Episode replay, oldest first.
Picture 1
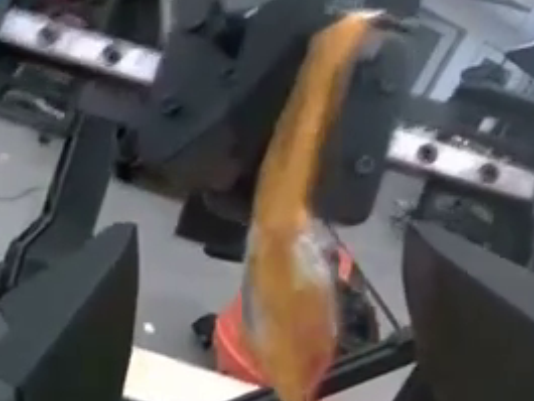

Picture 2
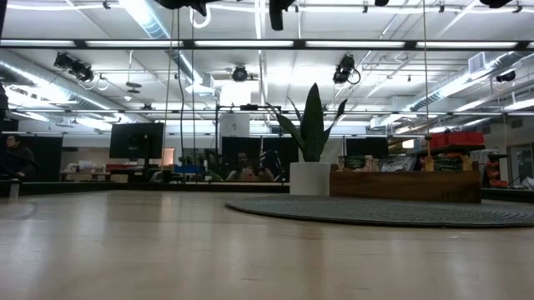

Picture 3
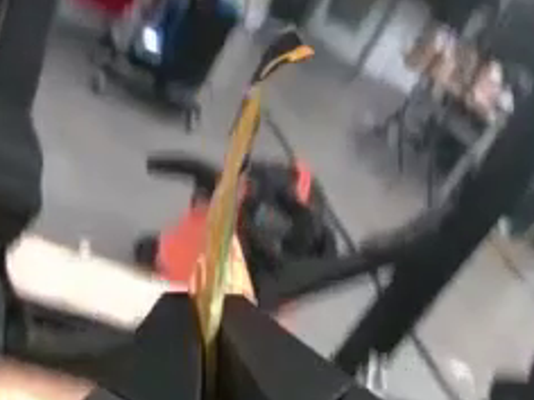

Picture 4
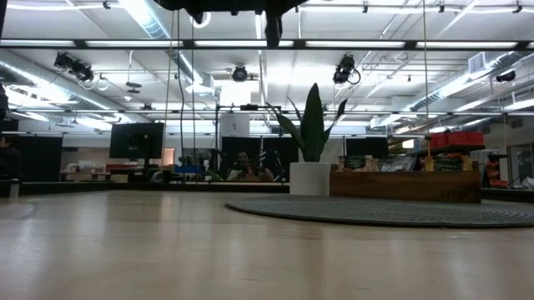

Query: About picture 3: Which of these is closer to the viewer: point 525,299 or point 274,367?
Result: Point 274,367 is in front.
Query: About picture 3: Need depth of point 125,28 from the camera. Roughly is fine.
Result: Approximately 418 cm.
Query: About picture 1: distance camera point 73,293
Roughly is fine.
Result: The camera is 8 cm from point 73,293.
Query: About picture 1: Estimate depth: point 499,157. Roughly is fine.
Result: Close to 22 cm.
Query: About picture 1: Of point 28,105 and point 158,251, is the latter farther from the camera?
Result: yes
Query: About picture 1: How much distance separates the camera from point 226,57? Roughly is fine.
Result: Looks like 18 cm.
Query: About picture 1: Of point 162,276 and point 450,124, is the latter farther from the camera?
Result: no
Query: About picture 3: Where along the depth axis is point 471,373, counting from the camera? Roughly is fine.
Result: It's 327 cm away.
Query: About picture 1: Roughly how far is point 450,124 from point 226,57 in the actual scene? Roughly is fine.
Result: Estimated: 8 cm.
